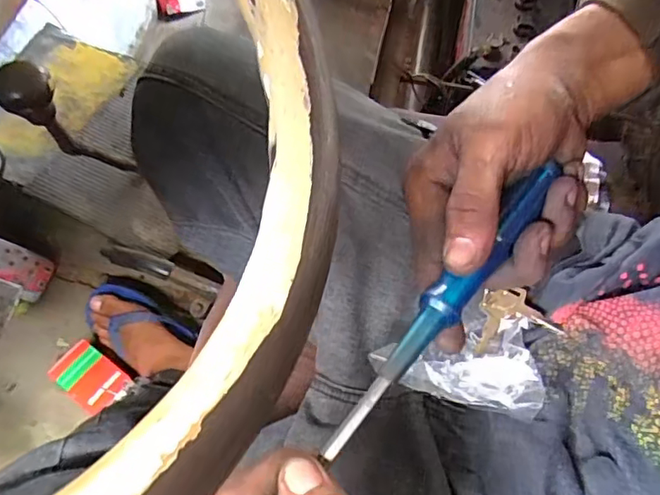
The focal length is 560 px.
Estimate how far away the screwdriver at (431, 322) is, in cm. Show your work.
Edges: (556, 161), (320, 457)
True span across the line of sight ≈ 17.8 cm
Span in pixels = √((556 - 320)² + (457 - 161)²) = 379 px
Distance = focal length · true span / span in pixels = 560 · 17.8 / 379 = 26.3 cm
